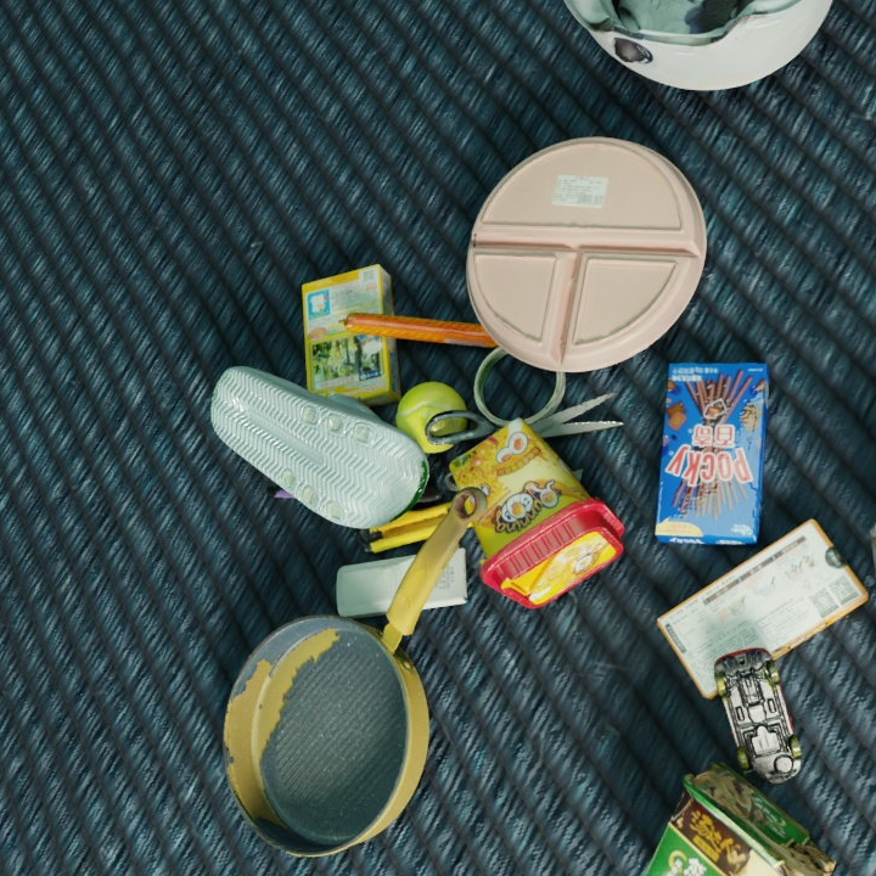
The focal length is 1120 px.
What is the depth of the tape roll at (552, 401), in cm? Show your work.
Endpoints: (473, 385), (565, 385)
Real size ≈ 8.5 cm
Apparent size = 565 - 473 = 92 px
Depth = focal length * real size / apparent size = 1120 * 8.5 / 92 = 103.5 cm
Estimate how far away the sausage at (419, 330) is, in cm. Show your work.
Endpoints: (342, 322), (492, 338)
Real size ≈ 14.2 cm
Apparent size = sqrt((492 - 342)^2 + (338 - 322)^2) = 151 px
Depth = focal length * real size / apparent size = 1120 * 14.2 / 151 = 105.3 cm
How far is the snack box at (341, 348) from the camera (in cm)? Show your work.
Endpoints: (360, 268), (371, 405)
Real size ≈ 13.5 cm
Apparent size = sqrt((371 - 360)^2 + (405 - 268)^2) = 137 px
Depth = focal length * real size / apparent size = 1120 * 13.5 / 137 = 110.4 cm
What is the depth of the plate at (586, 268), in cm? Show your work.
Endpoints: (467, 255), (706, 255)
Real size ≈ 21.8 cm
Apparent size = 706 - 467 = 239 px
Depth = focal length * real size / apparent size = 1120 * 21.8 / 239 = 102.2 cm
